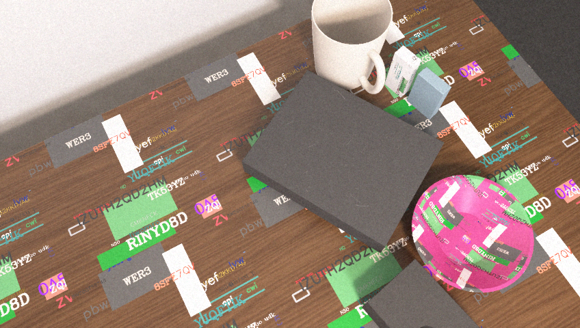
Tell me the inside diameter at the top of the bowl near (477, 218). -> ~12.4 centimetres.
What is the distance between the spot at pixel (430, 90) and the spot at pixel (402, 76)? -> ~4.1 centimetres.
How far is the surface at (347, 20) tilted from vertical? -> ~5 deg.
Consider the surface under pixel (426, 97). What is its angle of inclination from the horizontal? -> ~90 deg.
